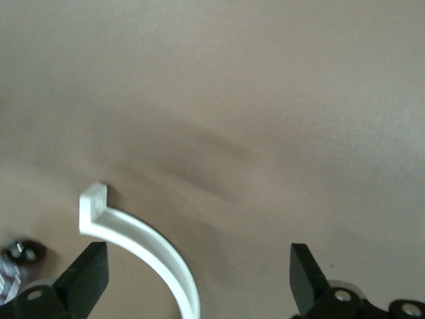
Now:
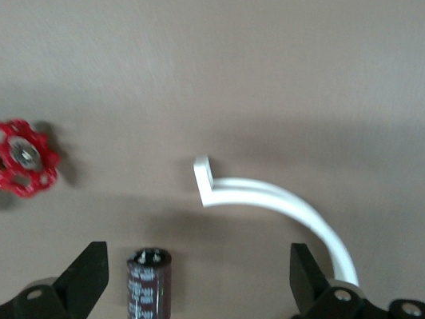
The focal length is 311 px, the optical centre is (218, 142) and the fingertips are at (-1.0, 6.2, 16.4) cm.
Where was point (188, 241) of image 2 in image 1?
[66, 247]
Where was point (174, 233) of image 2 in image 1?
[57, 235]
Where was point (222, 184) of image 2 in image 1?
[110, 215]
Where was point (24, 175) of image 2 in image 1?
out of view
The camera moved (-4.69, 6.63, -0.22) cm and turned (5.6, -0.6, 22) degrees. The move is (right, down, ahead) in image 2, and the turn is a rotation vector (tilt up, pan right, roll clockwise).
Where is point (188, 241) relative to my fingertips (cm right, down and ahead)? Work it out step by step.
Same point in image 1: (66, 247)
Lens distortion: small
With the camera's turn undone = (66, 247) rotated by (-5.6, 0.6, -22) degrees = (121, 333)
Disparity in y = 333 - 241 = 92 px
Pixels from centre = 333 - 142 = 191 px
Depth = (focal length * move down - pixels from centre * move ahead) / disparity = (311 * 6.63 - 191 * (-0.22)) / 92 = (2061.93 - (-42.02)) / 92 = 2103.95 / 92 = 22.9 cm
Right of the camera = (x - centre x) * depth / focal length = (188 - 218) * 22.9 / 311 = -2.2 cm
Down from the camera = (y - centre y) * depth / focal length = (241 - 142) * 22.9 / 311 = 7.3 cm
Offset = (right, down, depth) - fingertips = (-2.2, 7.3, 22.9) - (-1.0, 6.2, 16.4) = (-1.2, 1.1, 6.5) cm
Between the fingers? no
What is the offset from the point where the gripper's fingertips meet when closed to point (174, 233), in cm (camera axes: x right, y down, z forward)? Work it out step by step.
Same point in image 1: (57, 235)
Lens distortion: small
With the camera's turn undone = (57, 235) rotated by (-5.6, 0.6, -22) degrees = (108, 324)
Disparity in y = 324 - 233 = 91 px
Pixels from centre = 324 - 142 = 182 px
Depth = (focal length * move down - pixels from centre * move ahead) / disparity = (311 * 6.63 - 182 * (-0.22)) / 91 = (2061.93 - (-40.04)) / 91 = 2101.97 / 91 = 23.1 cm
Right of the camera = (x - centre x) * depth / focal length = (174 - 218) * 23.1 / 311 = -3.3 cm
Down from the camera = (y - centre y) * depth / focal length = (233 - 142) * 23.1 / 311 = 6.8 cm
Offset = (right, down, depth) - fingertips = (-3.3, 6.8, 23.1) - (-1.0, 6.2, 16.4) = (-2.3, 0.6, 6.7) cm
Between the fingers? no
